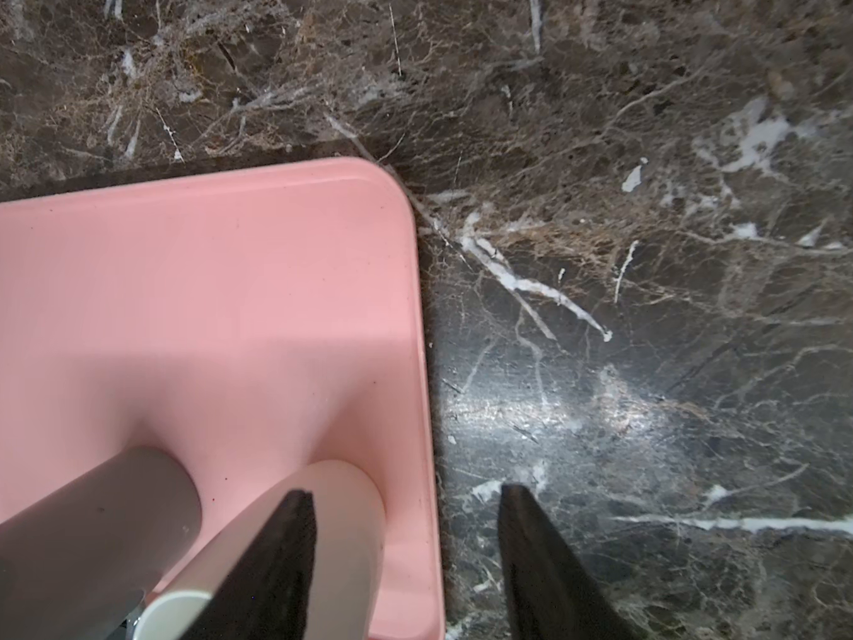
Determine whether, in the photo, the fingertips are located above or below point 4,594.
above

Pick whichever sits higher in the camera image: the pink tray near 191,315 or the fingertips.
the pink tray near 191,315

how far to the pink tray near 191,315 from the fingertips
8.3 inches

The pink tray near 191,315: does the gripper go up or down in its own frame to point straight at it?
down

